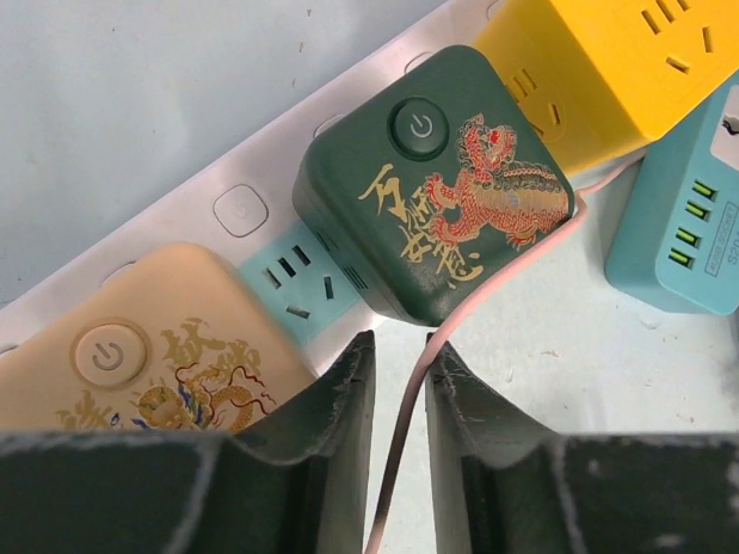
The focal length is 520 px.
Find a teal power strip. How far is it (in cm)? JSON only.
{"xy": [712, 171], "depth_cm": 21.7}
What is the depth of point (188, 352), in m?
0.11
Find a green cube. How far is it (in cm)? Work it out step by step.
Pixel: (431, 191)
Edge pixels: (366, 103), (495, 270)
Size in the image = √((495 − 366)² + (270 − 103)²) = 211 px
Real size ≈ 5.1 cm
Depth = focal length × real size / size in the image = 520 × 5.1 / 211 = 12.6 cm
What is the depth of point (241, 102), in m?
0.20
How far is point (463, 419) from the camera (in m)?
0.08
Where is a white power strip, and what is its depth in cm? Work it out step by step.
Pixel: (258, 165)
Edge pixels: (182, 185), (237, 266)
Size in the image = √((237 − 182)² + (266 − 185)²) = 98 px
Real size ≈ 3.2 cm
Depth = focal length × real size / size in the image = 520 × 3.2 / 98 = 17.0 cm
